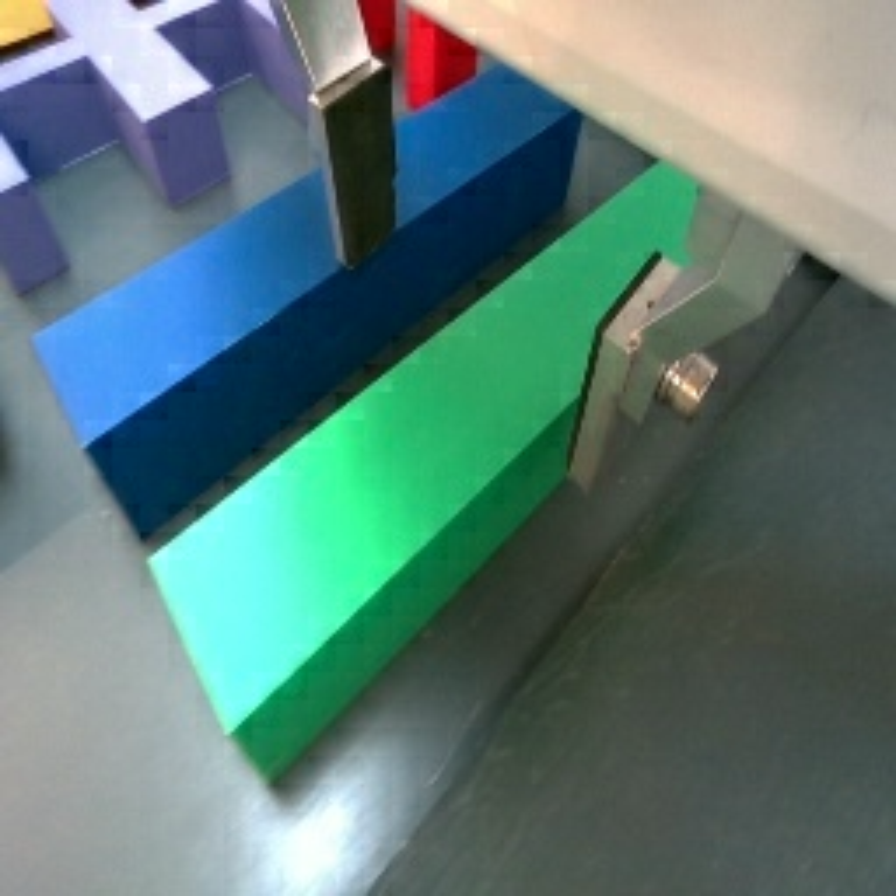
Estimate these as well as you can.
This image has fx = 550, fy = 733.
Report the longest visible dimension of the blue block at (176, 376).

about 7.5 in

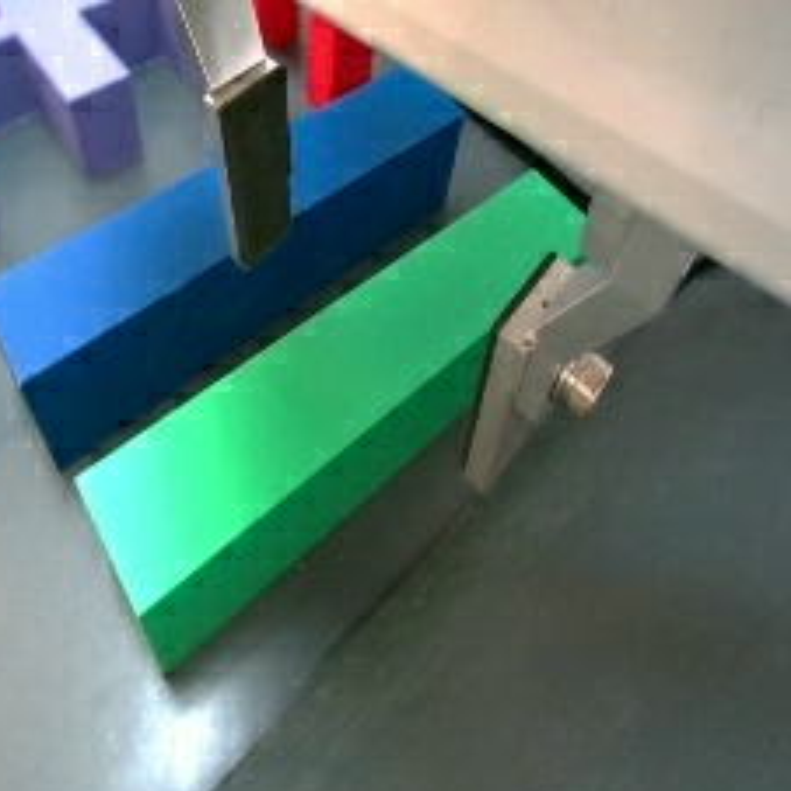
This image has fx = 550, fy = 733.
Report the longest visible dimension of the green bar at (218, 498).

about 7.7 in

